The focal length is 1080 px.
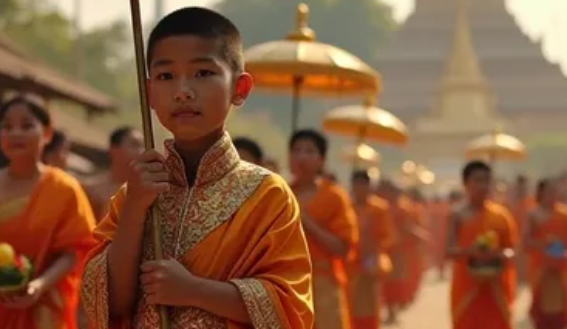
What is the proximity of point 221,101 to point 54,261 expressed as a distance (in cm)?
254

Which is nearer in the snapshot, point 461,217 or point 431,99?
point 461,217

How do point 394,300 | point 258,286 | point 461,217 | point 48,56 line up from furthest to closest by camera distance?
point 48,56, point 394,300, point 461,217, point 258,286

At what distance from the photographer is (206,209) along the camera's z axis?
3.12m

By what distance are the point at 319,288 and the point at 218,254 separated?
4.36 meters

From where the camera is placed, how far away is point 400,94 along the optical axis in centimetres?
5064

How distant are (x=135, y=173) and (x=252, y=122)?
58242 millimetres

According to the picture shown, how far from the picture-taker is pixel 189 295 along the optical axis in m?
2.91

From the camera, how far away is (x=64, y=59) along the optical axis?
49.4 meters

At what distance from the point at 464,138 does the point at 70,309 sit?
131ft

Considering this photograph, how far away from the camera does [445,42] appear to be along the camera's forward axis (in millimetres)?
53234

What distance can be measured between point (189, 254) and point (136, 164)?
0.98ft

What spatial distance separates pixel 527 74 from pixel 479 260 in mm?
44657

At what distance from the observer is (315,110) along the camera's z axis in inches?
2600

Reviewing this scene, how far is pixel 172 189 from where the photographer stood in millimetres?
3214

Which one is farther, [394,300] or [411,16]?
[411,16]

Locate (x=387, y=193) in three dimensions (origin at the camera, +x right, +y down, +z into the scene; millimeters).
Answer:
(1597, 452, 16564)

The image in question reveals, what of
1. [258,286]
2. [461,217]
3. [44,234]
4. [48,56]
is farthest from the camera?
[48,56]

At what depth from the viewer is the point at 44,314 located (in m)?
5.32

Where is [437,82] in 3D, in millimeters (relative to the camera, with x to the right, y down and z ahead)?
(7139, -3782, 49358)

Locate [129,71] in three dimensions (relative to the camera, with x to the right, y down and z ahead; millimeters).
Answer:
(-10502, -6322, 73659)

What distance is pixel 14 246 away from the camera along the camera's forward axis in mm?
5389

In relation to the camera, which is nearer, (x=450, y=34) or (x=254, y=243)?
(x=254, y=243)
